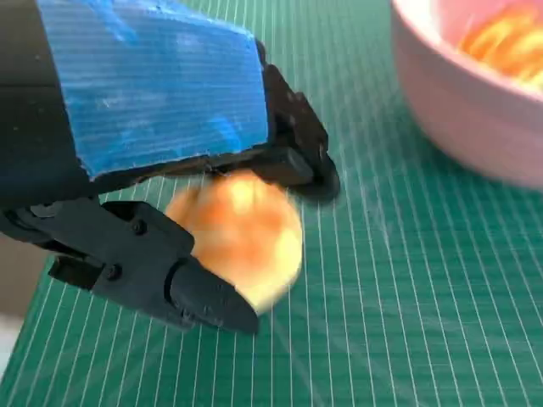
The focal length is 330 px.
[request] Let me know the depth of the spot at pixel (349, 214).
[reply] 203 mm
[request] Let me know the depth of the spot at pixel (127, 364).
[reply] 169 mm
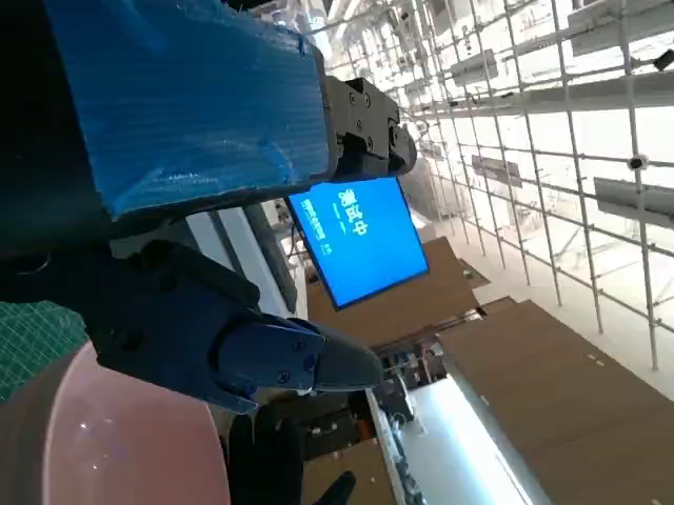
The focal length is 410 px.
[request] Let me know the depth of the spot at pixel (657, 260).
[reply] 2960 mm
[request] Let me know the depth of the spot at pixel (570, 170).
[reply] 3543 mm
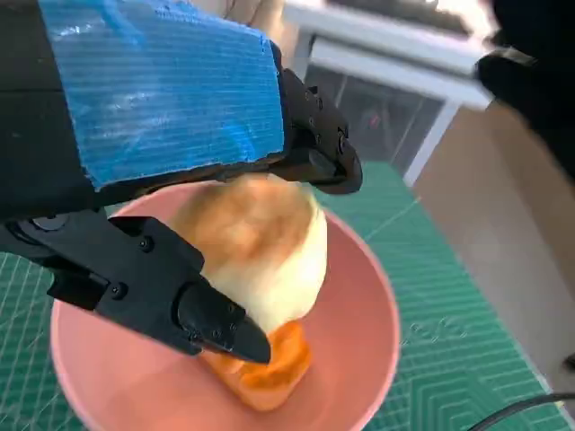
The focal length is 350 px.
[request] Let me know the depth of the spot at pixel (412, 384).
[reply] 288 mm
[request] Let me know the depth of the spot at pixel (450, 189).
[reply] 1819 mm
